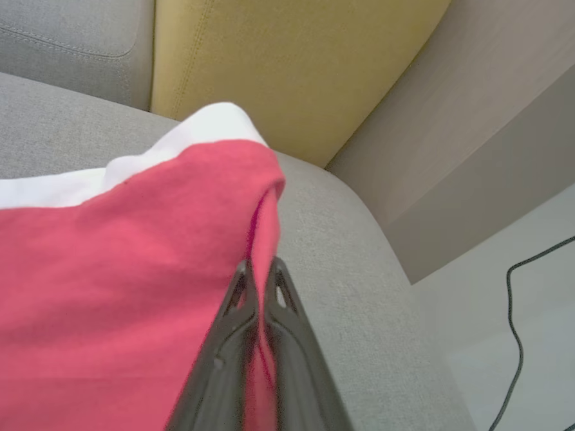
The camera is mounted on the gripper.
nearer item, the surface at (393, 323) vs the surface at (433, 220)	The surface at (393, 323).
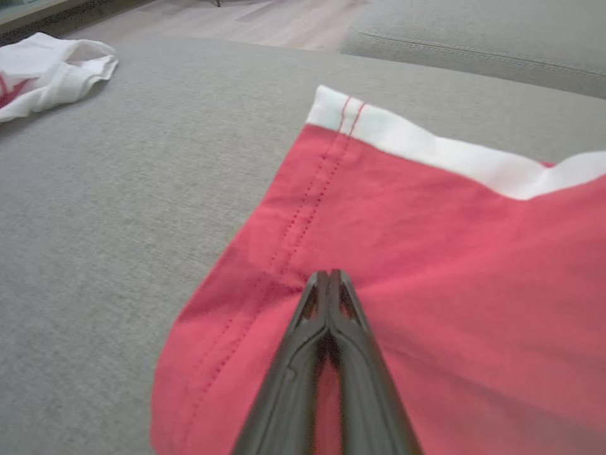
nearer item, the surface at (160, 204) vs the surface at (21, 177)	The surface at (160, 204).
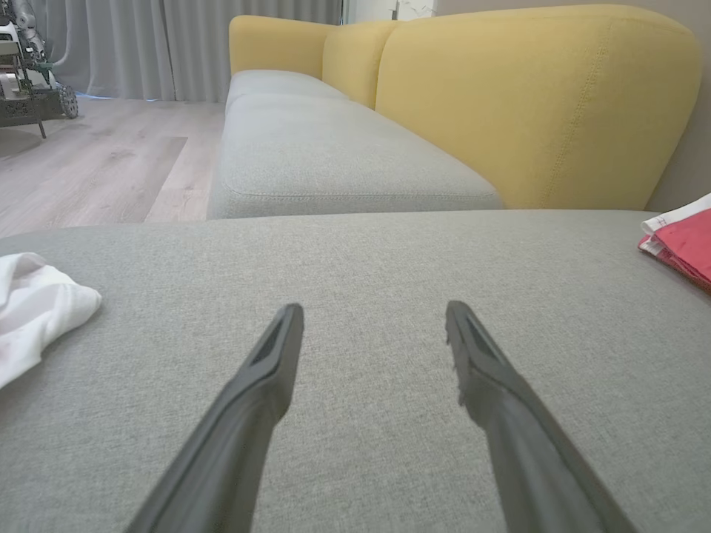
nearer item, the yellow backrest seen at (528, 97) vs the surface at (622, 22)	The surface at (622, 22).
